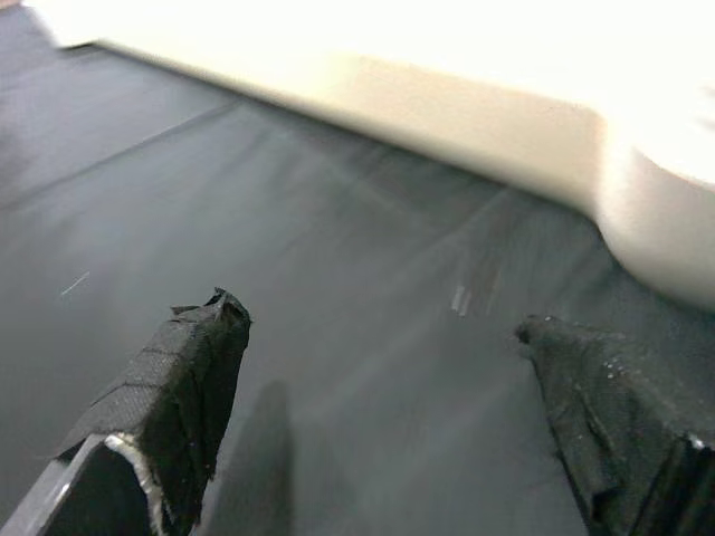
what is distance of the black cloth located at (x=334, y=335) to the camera Approx. 13cm.
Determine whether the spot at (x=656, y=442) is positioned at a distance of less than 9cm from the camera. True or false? True.
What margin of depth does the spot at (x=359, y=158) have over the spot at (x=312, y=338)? Approx. 7cm.
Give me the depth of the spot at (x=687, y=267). Approx. 11cm.
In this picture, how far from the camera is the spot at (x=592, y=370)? Approx. 8cm.
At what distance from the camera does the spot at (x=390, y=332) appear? Approx. 13cm.
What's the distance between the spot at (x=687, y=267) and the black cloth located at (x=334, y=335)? Approx. 9cm.
